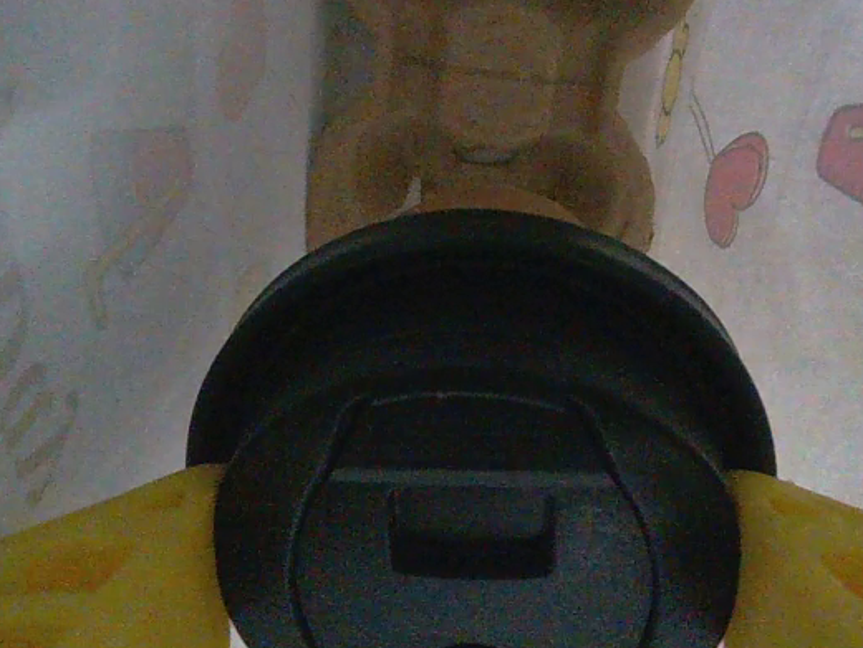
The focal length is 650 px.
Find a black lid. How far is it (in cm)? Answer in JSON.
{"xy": [479, 416], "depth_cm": 7.0}
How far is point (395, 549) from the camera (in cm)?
7.8
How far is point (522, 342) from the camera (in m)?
0.074
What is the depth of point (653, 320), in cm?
8.5
